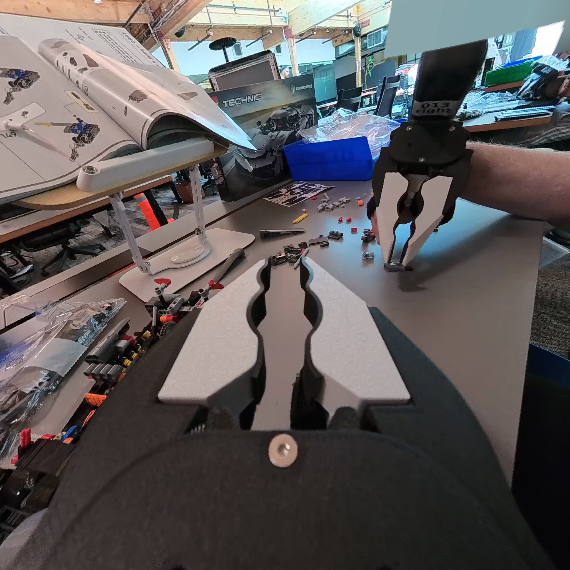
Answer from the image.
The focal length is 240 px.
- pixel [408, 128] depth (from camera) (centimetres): 26.2
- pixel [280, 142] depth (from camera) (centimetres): 74.7
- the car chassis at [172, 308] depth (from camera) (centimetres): 27.3
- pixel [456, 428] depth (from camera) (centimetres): 5.7
